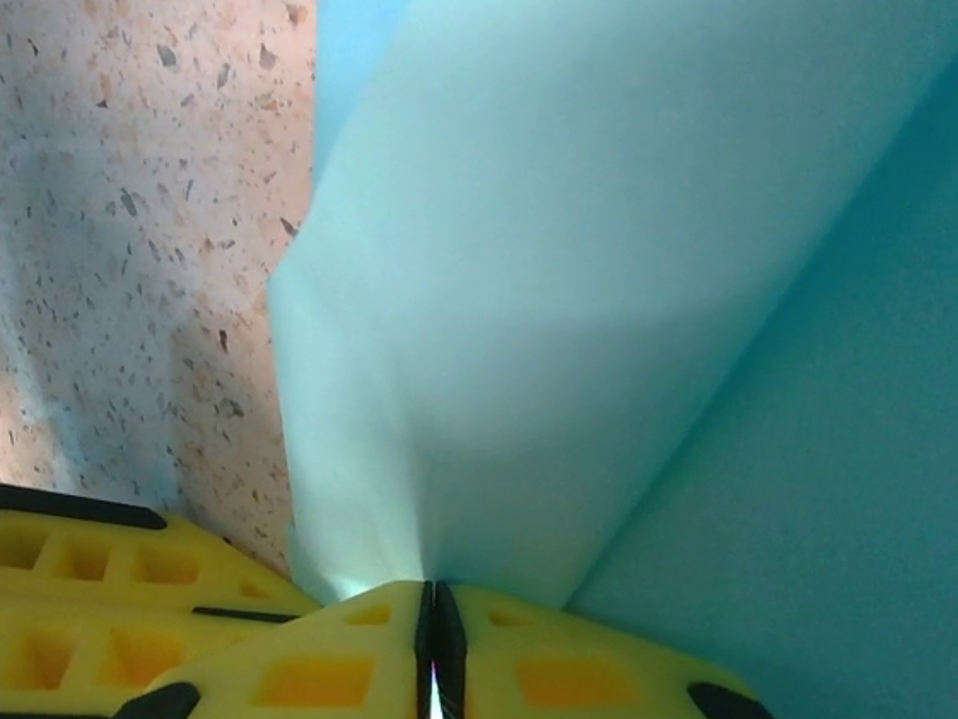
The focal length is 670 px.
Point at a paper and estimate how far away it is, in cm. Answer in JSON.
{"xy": [593, 161], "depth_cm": 6.4}
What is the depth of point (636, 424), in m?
0.069
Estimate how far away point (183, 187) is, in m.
0.102
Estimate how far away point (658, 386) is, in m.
0.066
